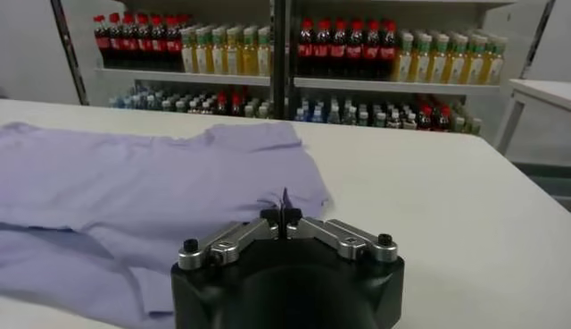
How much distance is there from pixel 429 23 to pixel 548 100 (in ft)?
2.50

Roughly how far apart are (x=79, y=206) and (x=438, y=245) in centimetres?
38.6

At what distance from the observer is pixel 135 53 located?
139.2 centimetres

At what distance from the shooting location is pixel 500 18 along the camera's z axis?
1280mm

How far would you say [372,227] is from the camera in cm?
31.5

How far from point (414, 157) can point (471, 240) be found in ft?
0.61

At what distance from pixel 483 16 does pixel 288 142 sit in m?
1.49

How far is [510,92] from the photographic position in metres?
1.20

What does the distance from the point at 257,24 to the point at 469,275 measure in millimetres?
1574

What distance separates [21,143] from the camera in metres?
0.48

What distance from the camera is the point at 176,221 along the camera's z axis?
0.30m

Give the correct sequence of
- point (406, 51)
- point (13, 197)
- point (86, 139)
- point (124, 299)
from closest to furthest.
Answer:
1. point (124, 299)
2. point (13, 197)
3. point (86, 139)
4. point (406, 51)

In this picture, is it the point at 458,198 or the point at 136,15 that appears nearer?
the point at 458,198

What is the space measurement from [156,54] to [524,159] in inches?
95.80

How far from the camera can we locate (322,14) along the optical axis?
1.48 metres

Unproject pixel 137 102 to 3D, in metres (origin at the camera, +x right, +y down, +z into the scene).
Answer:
(-0.761, -0.330, 1.483)

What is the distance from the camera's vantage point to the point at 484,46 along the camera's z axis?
1.20 m

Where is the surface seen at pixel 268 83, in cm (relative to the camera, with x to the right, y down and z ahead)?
(-9.5, -38.6, 135.8)

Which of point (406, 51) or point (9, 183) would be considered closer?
point (9, 183)

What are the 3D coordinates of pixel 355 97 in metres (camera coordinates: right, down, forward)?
(0.352, -0.368, 1.558)

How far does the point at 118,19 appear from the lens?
4.571ft

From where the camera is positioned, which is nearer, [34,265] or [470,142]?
[34,265]

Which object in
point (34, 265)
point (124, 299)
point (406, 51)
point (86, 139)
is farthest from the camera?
point (406, 51)
